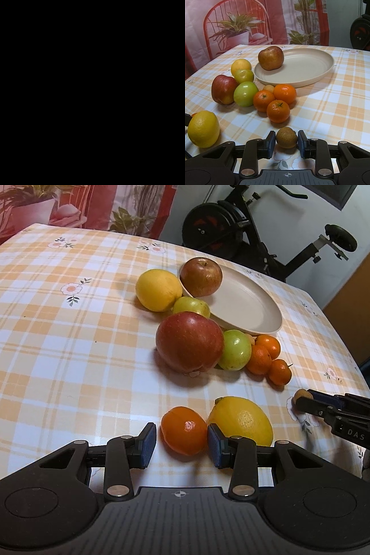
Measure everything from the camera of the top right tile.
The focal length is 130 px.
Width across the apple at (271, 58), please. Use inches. 2.6 inches
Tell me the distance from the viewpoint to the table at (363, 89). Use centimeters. 23.1 centimeters
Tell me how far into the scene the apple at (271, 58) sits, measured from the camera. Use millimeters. 303 millimeters
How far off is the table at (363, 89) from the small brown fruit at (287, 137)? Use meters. 0.191 meters
